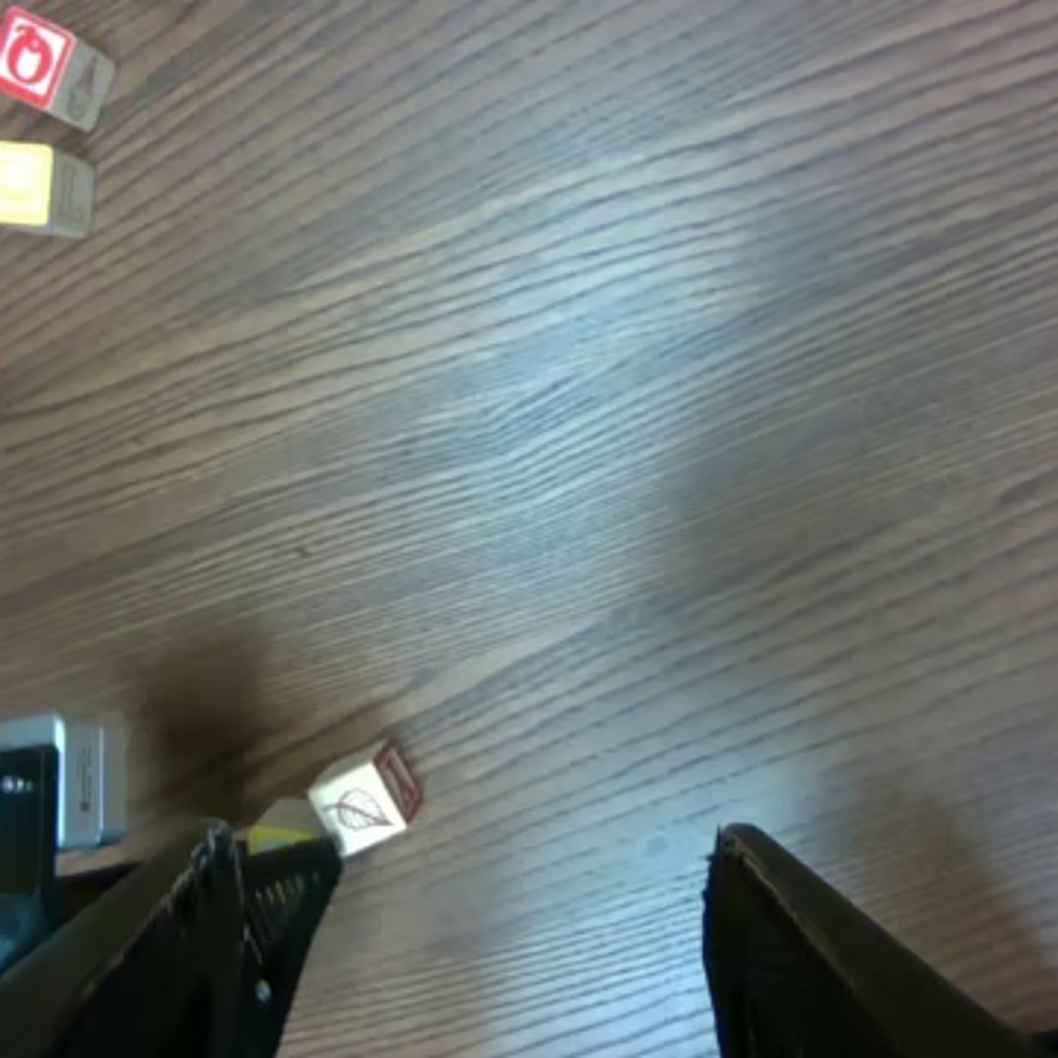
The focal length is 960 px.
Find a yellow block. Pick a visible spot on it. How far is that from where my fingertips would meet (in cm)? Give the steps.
Where the fingertips would meet: pixel (465, 875), depth: about 9.5 cm
Yellow block: pixel (16, 163), depth: about 36.3 cm
Forward = object depth - fingertip depth = 36.3 - 9.5 = 26.8 cm
Right of the fingertips: about -17.3 cm
Down from the fingertips: about -17.3 cm
Distance = sqrt(forward^2 + right^2 + down^2) = sqrt(26.8^2 + (-17.3)^2 + (-17.3)^2) = 36.3 cm
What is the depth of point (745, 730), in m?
0.367
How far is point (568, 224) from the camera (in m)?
0.358
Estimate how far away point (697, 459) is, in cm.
36.0
